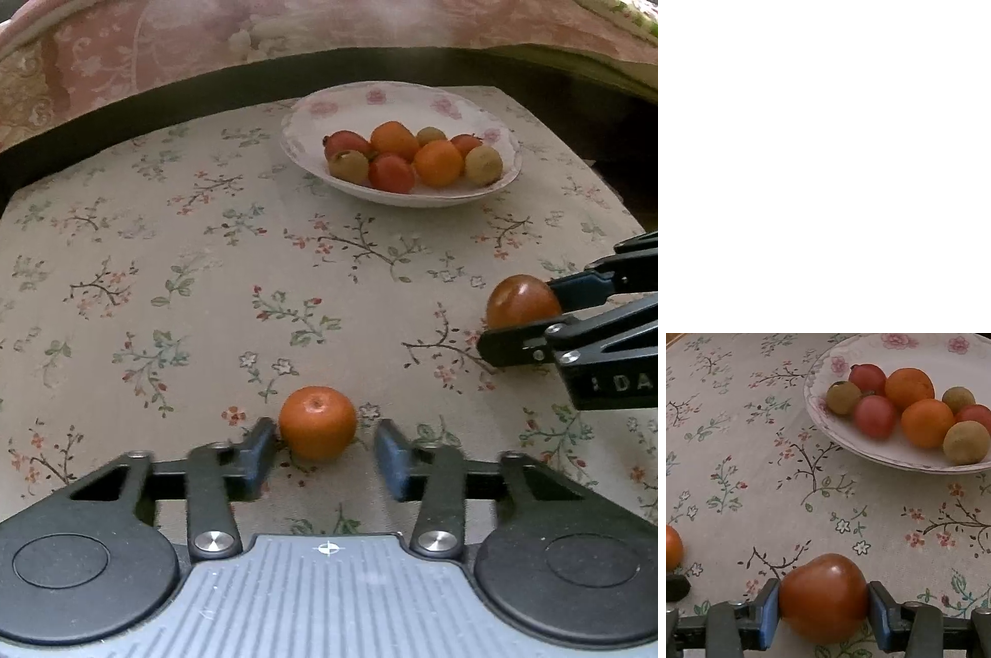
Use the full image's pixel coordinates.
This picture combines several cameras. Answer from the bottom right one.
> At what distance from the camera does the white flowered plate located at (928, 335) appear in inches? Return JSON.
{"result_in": 10.7}
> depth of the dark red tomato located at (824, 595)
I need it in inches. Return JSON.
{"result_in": 4.9}
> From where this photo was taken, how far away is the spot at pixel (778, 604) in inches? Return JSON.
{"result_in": 5.1}
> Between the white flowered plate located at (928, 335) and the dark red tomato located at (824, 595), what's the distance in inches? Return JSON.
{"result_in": 10.2}
